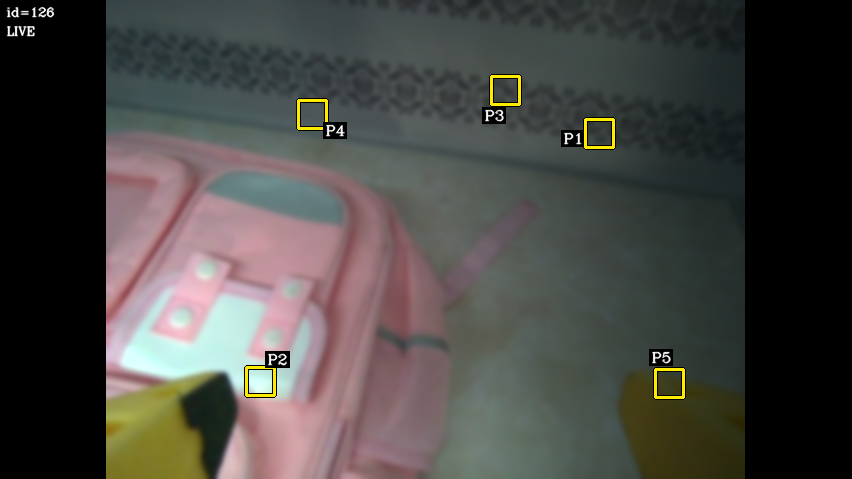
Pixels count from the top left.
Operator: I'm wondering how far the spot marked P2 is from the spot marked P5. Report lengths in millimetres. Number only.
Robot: 218
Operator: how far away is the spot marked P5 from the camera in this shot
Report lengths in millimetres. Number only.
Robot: 82
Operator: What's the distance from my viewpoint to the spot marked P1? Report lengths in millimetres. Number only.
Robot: 520
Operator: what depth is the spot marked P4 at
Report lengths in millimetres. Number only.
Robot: 579
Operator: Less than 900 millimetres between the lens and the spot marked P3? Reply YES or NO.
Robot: YES.
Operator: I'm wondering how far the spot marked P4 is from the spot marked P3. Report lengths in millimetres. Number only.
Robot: 282
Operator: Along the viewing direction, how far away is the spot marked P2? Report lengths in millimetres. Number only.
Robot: 232
